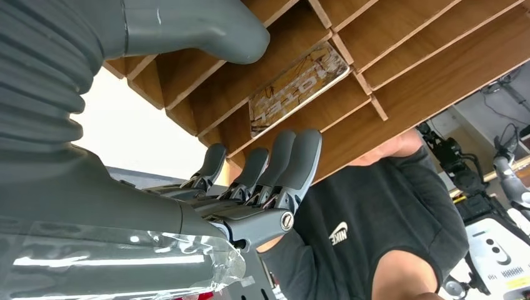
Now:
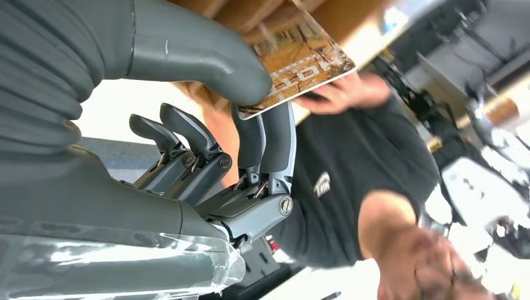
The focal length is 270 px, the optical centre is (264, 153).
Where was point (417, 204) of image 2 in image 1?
[440, 272]
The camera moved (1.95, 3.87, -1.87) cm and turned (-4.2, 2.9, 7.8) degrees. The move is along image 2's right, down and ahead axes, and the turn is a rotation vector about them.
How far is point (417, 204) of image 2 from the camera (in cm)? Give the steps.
Match in image 1: (440, 272)
Lens distortion: small
Corrected for the turn = (440, 272) rotated by (4.2, -2.9, -7.8) degrees = (429, 223)
Parallax in y = 223 - 204 = 19 px
Pixels from centre = 223 - 153 = 70 px
Depth = (focal length · move down - pixels from centre · move ahead) / parallax = (270 · 3.87 - 70 · (-1.87)) / 19 = (1044.9 - (-130.9)) / 19 = 1175.8 / 19 = 61.9 cm
